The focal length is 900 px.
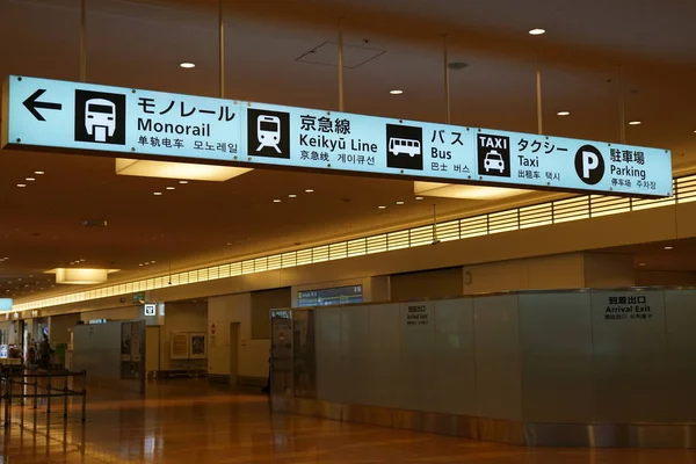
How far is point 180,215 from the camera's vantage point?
71.9ft

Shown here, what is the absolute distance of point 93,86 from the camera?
7.07 m

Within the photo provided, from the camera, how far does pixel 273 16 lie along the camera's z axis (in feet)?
28.3

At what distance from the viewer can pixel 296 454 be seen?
39.4ft

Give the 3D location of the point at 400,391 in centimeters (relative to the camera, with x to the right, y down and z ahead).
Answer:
(91, 275, 1555)

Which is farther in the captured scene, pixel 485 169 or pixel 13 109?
pixel 485 169

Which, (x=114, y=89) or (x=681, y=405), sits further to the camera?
(x=681, y=405)

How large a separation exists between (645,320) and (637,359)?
1.82 feet

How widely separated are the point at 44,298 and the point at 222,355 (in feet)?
106

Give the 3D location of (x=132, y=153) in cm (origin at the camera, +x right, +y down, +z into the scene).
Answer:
(-170, -62, 712)

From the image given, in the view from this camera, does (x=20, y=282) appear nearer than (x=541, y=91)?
No

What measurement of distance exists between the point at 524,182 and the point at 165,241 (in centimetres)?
2069

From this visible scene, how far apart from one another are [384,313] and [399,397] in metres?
1.61

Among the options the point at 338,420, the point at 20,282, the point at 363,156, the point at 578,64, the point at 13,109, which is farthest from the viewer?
the point at 20,282

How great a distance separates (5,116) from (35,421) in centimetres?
1190

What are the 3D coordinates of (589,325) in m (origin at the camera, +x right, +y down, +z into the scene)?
(3.46, 1.34, 12.88)

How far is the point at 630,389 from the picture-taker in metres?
12.7

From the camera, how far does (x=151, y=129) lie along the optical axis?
721 cm

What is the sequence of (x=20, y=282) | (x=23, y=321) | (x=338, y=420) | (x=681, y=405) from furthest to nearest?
(x=23, y=321)
(x=20, y=282)
(x=338, y=420)
(x=681, y=405)

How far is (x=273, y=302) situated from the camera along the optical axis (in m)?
31.7

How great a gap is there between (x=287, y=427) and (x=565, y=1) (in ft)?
32.3

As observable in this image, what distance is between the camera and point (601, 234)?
55.2ft

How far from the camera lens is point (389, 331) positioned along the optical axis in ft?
53.1
